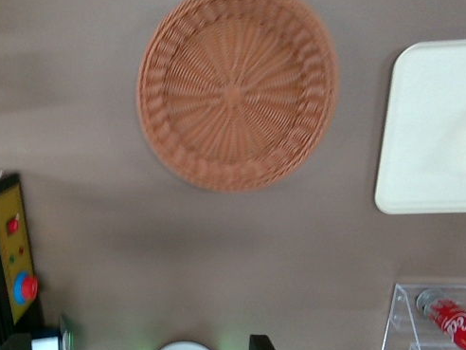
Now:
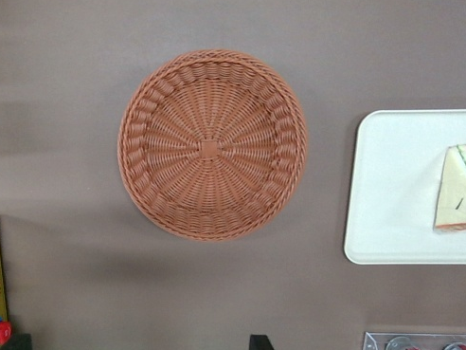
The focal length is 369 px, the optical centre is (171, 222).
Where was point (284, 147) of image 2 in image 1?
[312, 89]
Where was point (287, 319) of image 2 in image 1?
[313, 272]
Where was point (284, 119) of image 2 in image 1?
[312, 58]
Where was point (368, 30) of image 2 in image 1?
out of view
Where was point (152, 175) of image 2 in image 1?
[172, 124]
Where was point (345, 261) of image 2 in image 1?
[375, 211]
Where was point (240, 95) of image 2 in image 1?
[264, 33]
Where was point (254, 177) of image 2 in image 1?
[279, 124]
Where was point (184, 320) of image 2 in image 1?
[207, 274]
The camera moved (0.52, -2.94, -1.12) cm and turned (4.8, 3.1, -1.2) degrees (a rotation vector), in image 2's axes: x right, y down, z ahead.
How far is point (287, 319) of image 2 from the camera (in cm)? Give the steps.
In image 1: (313, 272)
Lens distortion: small
With the camera's turn undone = (313, 272) rotated by (-4.8, -3.1, 1.2) degrees = (291, 305)
Parallax in y = 305 - 319 = -14 px
Pixels from centre = 305 - 222 = 83 px
Depth = (focal length × move down - pixels from centre × move ahead) / parallax = (369 × (-2.94) - 83 × (-1.12)) / (-14) = (-1084.86 - (-92.96)) / (-14) = -991.9 / (-14) = 70.8 cm
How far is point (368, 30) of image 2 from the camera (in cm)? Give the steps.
In image 1: out of view, so can't triangulate
Depth by eye ≈ 56.7 cm
